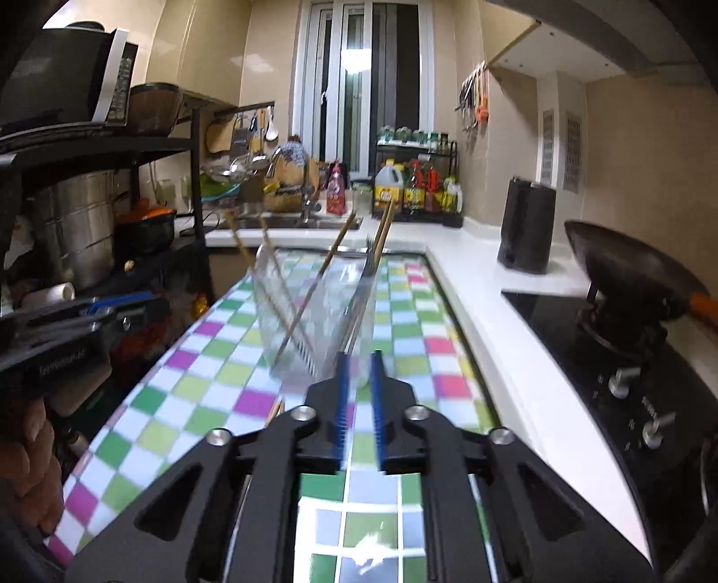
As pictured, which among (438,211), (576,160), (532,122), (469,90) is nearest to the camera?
(576,160)

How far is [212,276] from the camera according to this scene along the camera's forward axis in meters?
1.00

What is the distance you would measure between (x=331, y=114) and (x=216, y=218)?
2.792ft

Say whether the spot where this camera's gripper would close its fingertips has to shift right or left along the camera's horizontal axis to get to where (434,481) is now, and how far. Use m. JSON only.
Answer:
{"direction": "right", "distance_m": 0.017}

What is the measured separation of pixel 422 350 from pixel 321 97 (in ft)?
4.97

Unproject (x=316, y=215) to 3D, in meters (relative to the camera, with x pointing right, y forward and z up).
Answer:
(-0.214, 1.335, 0.392)

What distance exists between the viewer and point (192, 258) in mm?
940

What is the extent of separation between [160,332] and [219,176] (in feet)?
2.57

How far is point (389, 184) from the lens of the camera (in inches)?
46.94

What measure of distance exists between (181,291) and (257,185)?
0.71 meters

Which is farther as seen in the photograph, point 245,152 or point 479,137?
point 245,152

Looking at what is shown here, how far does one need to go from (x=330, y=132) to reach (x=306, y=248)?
0.88 m

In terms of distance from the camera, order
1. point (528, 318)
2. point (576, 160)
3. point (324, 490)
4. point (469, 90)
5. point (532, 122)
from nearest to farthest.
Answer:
point (324, 490)
point (528, 318)
point (576, 160)
point (532, 122)
point (469, 90)

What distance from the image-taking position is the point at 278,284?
31.0cm

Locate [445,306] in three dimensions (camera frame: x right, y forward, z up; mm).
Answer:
(190, 586, -27)

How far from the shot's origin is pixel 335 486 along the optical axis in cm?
21.9

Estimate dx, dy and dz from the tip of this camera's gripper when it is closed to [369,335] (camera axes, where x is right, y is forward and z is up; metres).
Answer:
(0.012, 0.207, -0.014)

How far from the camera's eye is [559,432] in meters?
0.20

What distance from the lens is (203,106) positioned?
1043mm

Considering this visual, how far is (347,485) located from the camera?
221 mm

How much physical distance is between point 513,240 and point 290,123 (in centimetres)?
127.5

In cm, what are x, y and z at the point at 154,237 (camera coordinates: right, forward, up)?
(-66.4, 70.0, 18.4)

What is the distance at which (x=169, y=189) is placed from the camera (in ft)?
3.38

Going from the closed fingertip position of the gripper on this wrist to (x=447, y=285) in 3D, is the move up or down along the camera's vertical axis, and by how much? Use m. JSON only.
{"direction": "up", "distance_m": 0.056}

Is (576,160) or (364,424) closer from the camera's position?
(364,424)

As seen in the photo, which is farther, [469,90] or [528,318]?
[469,90]

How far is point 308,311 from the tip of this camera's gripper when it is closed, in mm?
203
